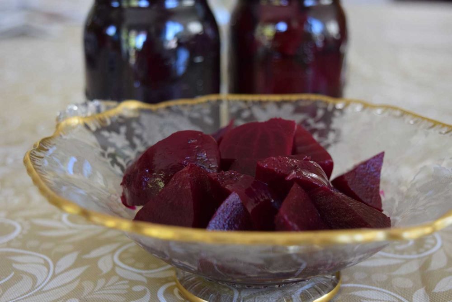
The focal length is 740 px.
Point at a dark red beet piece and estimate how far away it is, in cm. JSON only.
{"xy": [167, 164], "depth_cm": 34.6}
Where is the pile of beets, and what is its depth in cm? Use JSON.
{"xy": [251, 181], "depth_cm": 31.3}
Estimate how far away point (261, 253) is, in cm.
28.1
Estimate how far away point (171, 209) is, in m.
0.316
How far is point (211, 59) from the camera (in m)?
0.494
